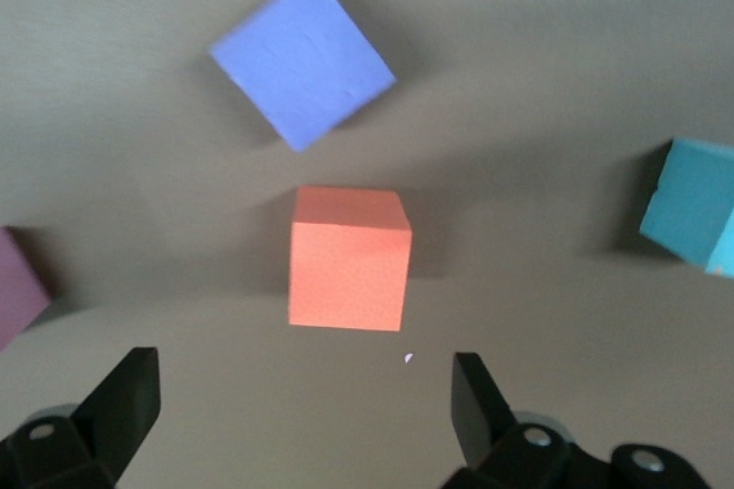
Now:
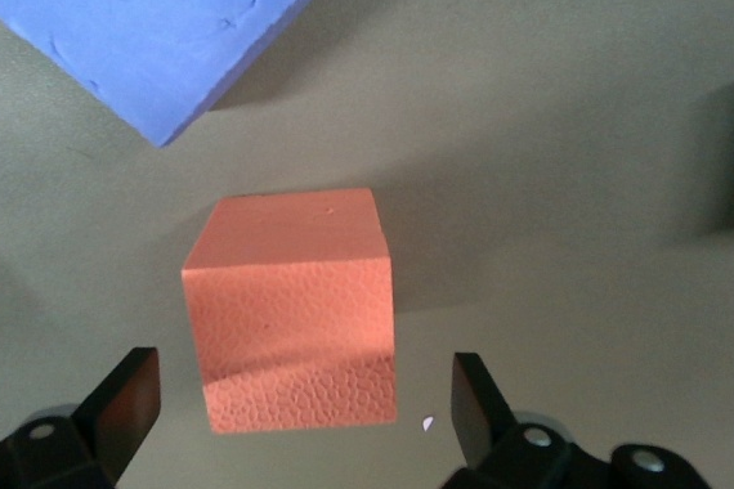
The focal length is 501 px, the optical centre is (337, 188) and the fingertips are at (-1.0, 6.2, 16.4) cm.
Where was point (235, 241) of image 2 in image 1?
[317, 211]
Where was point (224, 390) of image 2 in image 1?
[302, 297]
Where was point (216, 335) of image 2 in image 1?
[304, 263]
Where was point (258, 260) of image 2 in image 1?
[337, 222]
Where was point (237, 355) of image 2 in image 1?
[314, 277]
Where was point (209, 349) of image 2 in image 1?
[298, 270]
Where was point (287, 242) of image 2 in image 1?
[350, 216]
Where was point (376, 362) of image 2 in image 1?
[393, 291]
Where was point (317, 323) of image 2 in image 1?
[363, 263]
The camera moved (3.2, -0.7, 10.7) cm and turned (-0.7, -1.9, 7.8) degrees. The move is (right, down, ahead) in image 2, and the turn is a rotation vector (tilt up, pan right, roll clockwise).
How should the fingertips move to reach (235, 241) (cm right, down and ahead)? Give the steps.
In image 1: (317, 211)
Lens distortion: small
With the camera's turn undone = (317, 211) rotated by (0.7, 1.9, -7.8) degrees = (336, 206)
Shift in x = 336 - 235 = 101 px
Pixels from centre = 336 - 337 = -1 px
Depth = (focal length · move right - pixels from centre · move ahead) / shift = (501 · 3.2 - (-1) · 10.7) / 101 = (1603.2 - (-10.7)) / 101 = 1613.9 / 101 = 16.0 cm
Right of the camera = (x - centre x) · depth / focal length = (235 - 337) · 16.0 / 501 = -3.3 cm
Down from the camera = (y - centre y) · depth / focal length = (241 - 188) · 16.0 / 501 = 1.7 cm
Offset = (right, down, depth) - fingertips = (-3.3, 1.7, 16.0) - (-1.0, 6.2, 16.4) = (-2.3, -4.5, -0.4) cm
If I closed now, would that point be between the fingertips? no
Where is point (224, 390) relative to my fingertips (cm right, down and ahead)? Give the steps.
In image 1: (302, 297)
Lens distortion: small
With the camera's turn undone = (302, 297) rotated by (0.7, 1.9, -7.8) degrees = (333, 293)
Shift in x = 333 - 224 = 109 px
Pixels from centre = 333 - 337 = -4 px
Depth = (focal length · move right - pixels from centre · move ahead) / shift = (501 · 3.2 - (-4) · 10.7) / 109 = (1603.2 - (-42.8)) / 109 = 1646 / 109 = 15.1 cm
Right of the camera = (x - centre x) · depth / focal length = (224 - 337) · 15.1 / 501 = -3.4 cm
Down from the camera = (y - centre y) · depth / focal length = (390 - 188) · 15.1 / 501 = 6.1 cm
Offset = (right, down, depth) - fingertips = (-3.4, 6.1, 15.1) - (-1.0, 6.2, 16.4) = (-2.4, -0.1, -1.3) cm
If I closed now, would that point be between the fingertips? maybe
